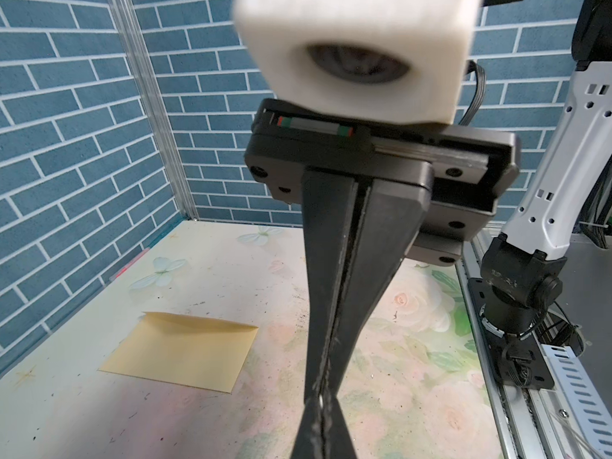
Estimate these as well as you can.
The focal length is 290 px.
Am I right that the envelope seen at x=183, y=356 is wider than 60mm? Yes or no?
yes
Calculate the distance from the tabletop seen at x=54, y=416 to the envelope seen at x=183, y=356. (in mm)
171
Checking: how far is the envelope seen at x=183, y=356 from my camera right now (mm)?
456
